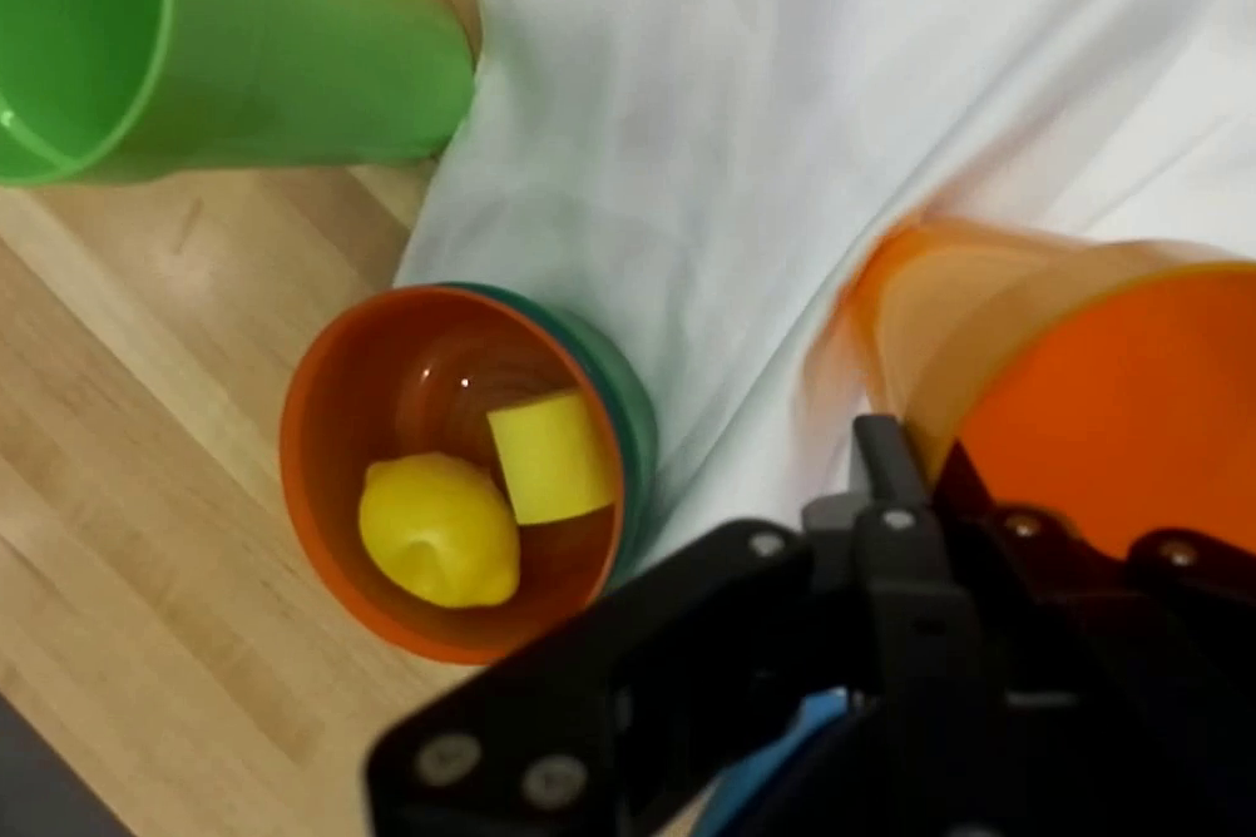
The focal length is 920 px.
1. If the arms must not cross, with one working from the image's left and the other from its right, which object goes to the right arm, the orange cup or the lemon?
Options: the orange cup | the lemon
the orange cup
2. If this image were mirrored top-to-bottom, would the lemon then be to the right or left of the orange cup?
Options: left | right
left
3. If you push the orange bowl seen at (x=439, y=380) toward the centre of the photo, on which side of it are you, left or right?
Options: left | right
left
4. Should someone behind the camera, looking the same way, grab the orange bowl seen at (x=439, y=380) with their left or right hand if they want to reach across their body?
Options: left | right
right
